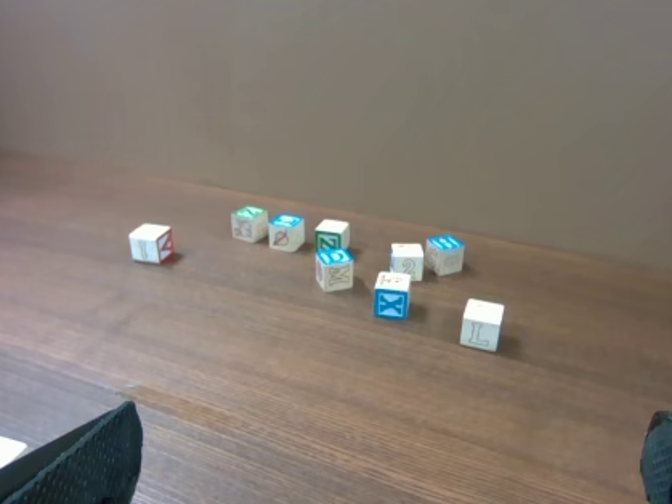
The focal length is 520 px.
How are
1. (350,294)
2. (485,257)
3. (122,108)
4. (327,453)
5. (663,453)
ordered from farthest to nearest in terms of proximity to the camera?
(122,108)
(485,257)
(350,294)
(327,453)
(663,453)

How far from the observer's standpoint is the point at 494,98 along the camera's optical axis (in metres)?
0.555

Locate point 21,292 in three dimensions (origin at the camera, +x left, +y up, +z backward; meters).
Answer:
(0.285, -0.037, -0.507)

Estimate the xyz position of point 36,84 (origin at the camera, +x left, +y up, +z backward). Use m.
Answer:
(0.454, 0.257, -0.840)

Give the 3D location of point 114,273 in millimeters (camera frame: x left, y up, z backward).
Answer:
(215, -21, -537)

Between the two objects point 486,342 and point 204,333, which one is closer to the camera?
point 486,342

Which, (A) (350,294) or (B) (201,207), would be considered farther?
(B) (201,207)

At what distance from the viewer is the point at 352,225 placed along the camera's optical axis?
0.649 meters

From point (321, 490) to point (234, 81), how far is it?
539mm

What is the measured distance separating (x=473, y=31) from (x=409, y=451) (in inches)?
16.88

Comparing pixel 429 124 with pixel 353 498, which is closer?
pixel 353 498

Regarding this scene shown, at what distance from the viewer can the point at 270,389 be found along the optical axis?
0.382 meters

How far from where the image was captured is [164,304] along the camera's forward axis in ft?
1.597

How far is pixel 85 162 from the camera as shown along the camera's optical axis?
34.01 inches

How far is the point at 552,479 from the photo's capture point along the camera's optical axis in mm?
303

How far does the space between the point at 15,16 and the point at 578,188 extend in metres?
0.820

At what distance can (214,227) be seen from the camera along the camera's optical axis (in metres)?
0.638

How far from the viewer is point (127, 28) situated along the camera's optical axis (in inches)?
28.53

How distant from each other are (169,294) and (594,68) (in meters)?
0.473

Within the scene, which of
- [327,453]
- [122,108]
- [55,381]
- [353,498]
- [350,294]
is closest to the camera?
[353,498]

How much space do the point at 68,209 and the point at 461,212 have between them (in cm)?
49.2

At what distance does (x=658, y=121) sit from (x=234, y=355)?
463 millimetres

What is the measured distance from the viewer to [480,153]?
1.924ft
